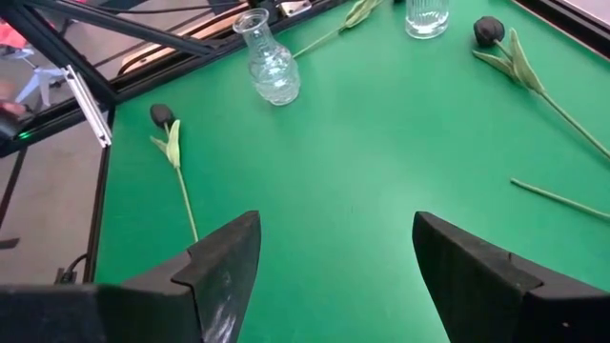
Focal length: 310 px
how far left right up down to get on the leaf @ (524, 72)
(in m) 0.258 right and 0.039 up
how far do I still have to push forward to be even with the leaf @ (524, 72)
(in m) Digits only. 0.306
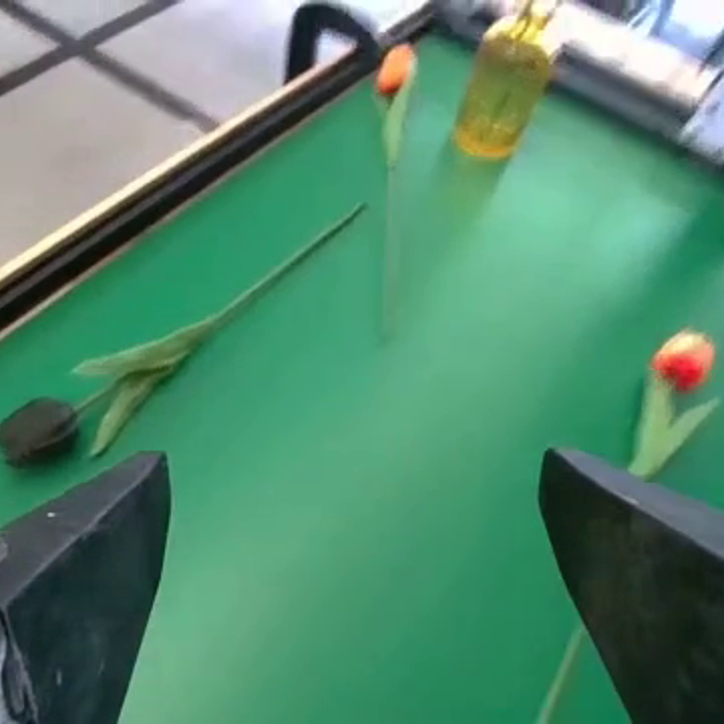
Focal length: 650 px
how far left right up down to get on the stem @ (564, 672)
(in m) 0.136 right and 0.222 down
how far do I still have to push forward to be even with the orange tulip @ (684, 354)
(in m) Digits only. 0.328
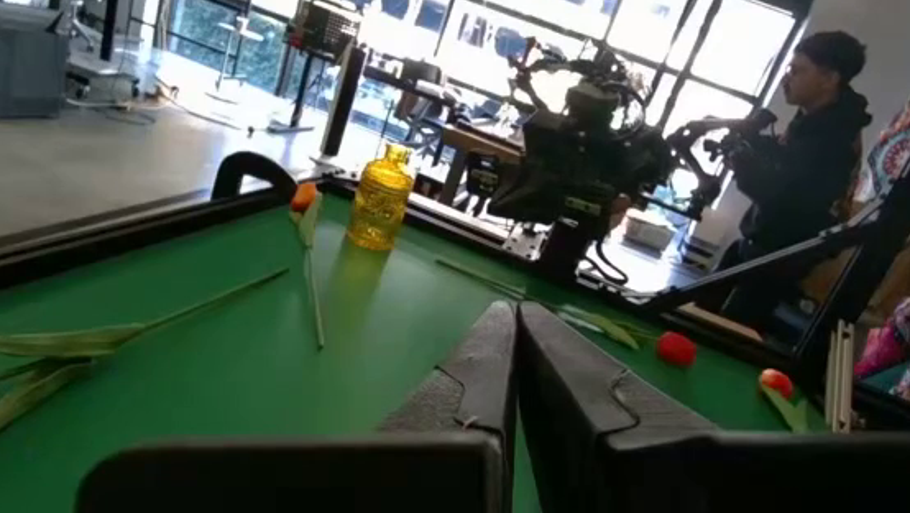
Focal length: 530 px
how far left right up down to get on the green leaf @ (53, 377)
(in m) 0.240 left and 0.119 down
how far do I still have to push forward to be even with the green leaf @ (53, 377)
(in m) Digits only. 0.151
